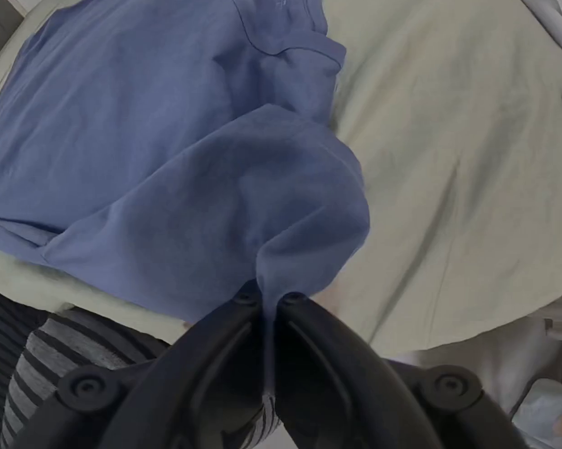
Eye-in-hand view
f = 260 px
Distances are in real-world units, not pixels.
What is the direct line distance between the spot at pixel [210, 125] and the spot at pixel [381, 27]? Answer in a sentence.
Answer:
Going straight from the spot at pixel [210, 125] to the spot at pixel [381, 27] covers 155 millimetres.
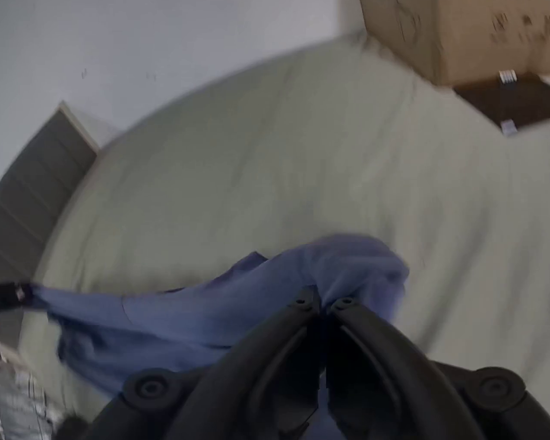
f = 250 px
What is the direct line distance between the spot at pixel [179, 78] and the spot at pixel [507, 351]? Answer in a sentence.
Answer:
Going straight from the spot at pixel [179, 78] to the spot at pixel [507, 351] covers 1251 millimetres.
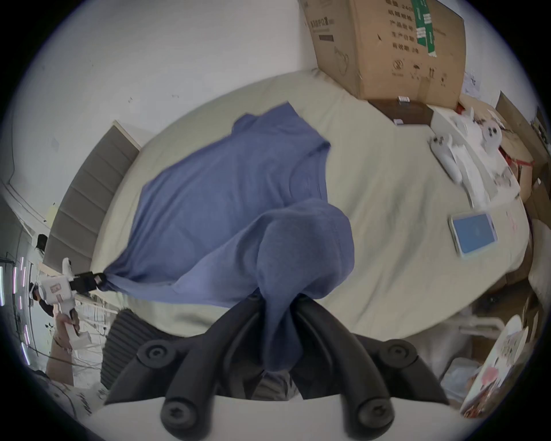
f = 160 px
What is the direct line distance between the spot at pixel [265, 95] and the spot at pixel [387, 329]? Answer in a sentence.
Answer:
Going straight from the spot at pixel [265, 95] to the spot at pixel [387, 329] covers 826 millimetres.
